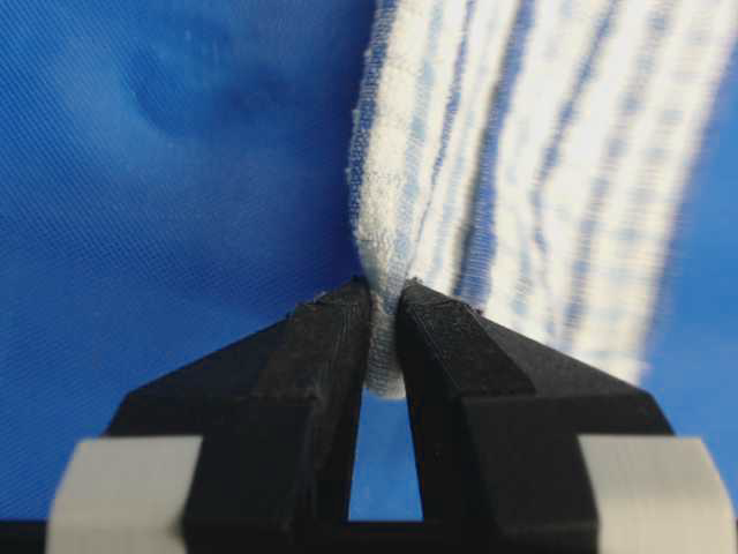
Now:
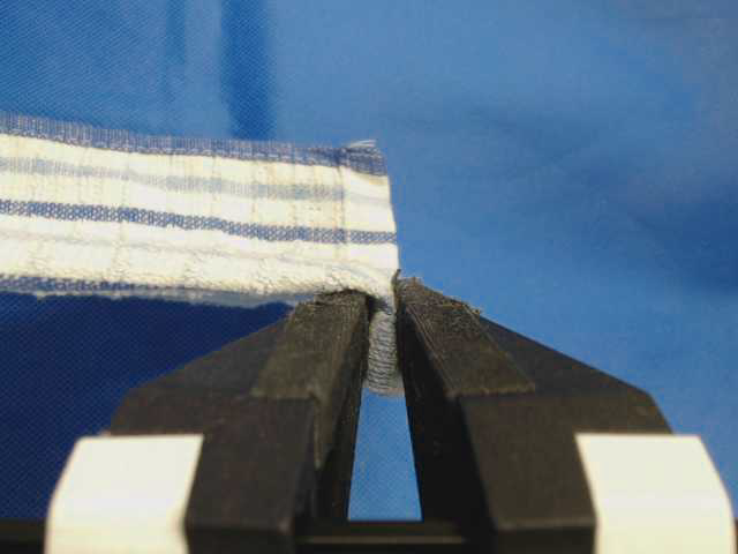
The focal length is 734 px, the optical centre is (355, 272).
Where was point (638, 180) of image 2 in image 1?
out of view
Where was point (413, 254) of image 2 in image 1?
out of view
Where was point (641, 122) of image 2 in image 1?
out of view
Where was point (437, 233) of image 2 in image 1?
out of view
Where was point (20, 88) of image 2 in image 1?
out of view
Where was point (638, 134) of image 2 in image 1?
out of view
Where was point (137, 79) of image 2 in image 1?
out of view
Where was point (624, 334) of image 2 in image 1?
out of view
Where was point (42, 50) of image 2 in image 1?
out of view
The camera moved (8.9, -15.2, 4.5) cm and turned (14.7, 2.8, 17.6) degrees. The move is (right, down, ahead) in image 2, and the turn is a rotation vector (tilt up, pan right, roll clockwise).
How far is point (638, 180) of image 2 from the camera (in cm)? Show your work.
Match in image 1: out of view, so can't triangulate
Depth by eye ~ 27.3 cm
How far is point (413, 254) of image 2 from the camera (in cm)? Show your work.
Match in image 1: out of view, so can't triangulate
Depth by eye ~ 24.8 cm
